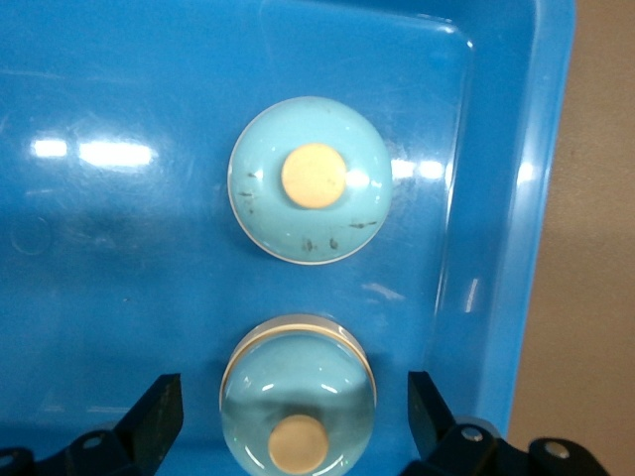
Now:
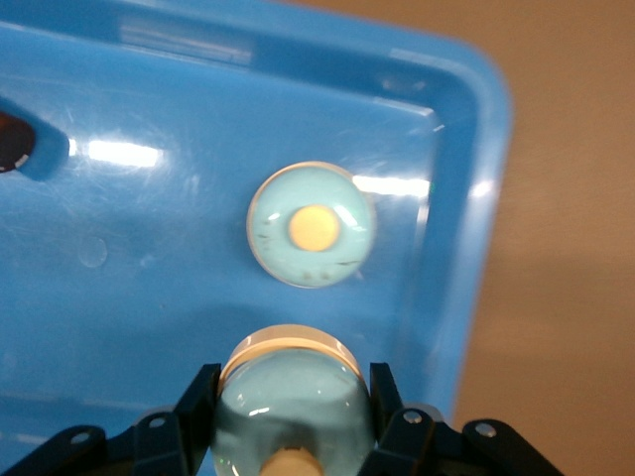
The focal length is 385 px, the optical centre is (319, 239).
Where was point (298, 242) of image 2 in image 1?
[293, 197]
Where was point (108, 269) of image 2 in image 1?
[54, 255]
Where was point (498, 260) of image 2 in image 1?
[551, 217]
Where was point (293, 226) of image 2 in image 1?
[285, 175]
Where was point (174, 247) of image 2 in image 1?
[136, 223]
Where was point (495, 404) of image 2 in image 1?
[554, 398]
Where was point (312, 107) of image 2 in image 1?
[302, 30]
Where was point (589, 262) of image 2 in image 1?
out of view
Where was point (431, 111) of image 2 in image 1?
[458, 26]
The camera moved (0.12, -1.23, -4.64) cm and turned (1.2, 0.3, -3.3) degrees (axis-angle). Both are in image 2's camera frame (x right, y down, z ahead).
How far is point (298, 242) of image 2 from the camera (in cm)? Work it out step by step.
In image 1: (293, 197)
Lens distortion: small
With the camera's turn undone = (293, 197) rotated by (-1.2, -0.3, 3.3) degrees = (293, 204)
Parallax in y = 204 - 242 = -38 px
Pixels from centre = 204 - 239 = -35 px
Depth = (focal length × move down - pixels from centre × move ahead) / parallax = (385 × (-1.23) - (-35) × (-4.64)) / (-38) = (-473.55 - 162.4) / (-38) = -635.95 / (-38) = 16.7 cm
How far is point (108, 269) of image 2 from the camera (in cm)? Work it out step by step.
In image 1: (54, 255)
Lens distortion: small
With the camera's turn undone = (54, 255) rotated by (-1.2, -0.3, 3.3) degrees = (50, 248)
Parallax in x = 50 - 108 = -58 px
Pixels from centre = 50 - 319 = -269 px
Depth = (focal length × move right - pixels from centre × move ahead) / parallax = (385 × 0.12 - (-269) × (-4.64)) / (-58) = (46.2 - 1248.16) / (-58) = -1201.96 / (-58) = 20.7 cm
